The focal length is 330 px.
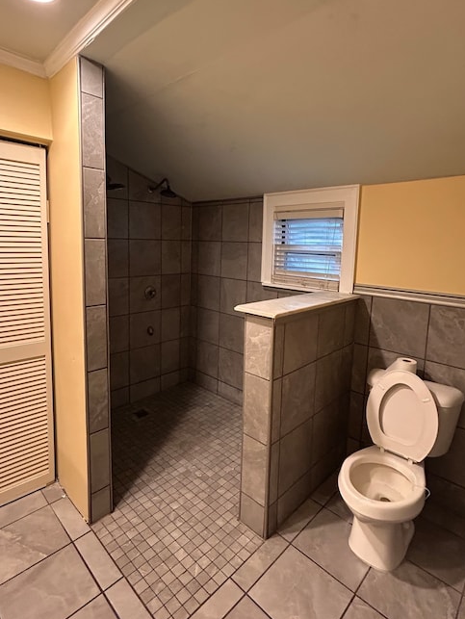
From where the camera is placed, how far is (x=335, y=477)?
2.29 meters

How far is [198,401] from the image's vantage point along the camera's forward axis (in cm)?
319

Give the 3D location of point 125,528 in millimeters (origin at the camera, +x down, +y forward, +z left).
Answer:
(1126, 1859, 558)

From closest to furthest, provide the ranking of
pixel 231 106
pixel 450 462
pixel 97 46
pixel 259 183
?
pixel 97 46 < pixel 231 106 < pixel 450 462 < pixel 259 183

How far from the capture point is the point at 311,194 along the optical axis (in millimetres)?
2285

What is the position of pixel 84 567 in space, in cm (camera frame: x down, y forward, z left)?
(116, 165, 68)

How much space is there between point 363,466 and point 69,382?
166 cm

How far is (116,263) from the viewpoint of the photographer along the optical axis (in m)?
2.78

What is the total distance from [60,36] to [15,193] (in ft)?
2.56

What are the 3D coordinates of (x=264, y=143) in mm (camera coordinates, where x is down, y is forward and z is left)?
(-988, 1883, -187)

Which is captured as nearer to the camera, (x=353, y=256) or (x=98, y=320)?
(x=98, y=320)

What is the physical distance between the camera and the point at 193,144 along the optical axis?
210cm

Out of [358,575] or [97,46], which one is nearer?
[97,46]

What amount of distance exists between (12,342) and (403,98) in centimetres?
225

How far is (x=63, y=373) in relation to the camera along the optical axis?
6.28 ft

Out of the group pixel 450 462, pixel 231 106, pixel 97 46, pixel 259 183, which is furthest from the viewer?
pixel 259 183

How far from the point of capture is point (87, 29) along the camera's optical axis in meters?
1.26

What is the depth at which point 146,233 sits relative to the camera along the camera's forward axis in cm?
292

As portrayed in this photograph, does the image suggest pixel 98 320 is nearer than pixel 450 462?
Yes

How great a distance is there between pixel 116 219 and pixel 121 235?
5.4 inches

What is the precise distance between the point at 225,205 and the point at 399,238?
151 centimetres

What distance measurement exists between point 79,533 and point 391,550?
1527 millimetres

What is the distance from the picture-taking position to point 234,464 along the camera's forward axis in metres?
2.38
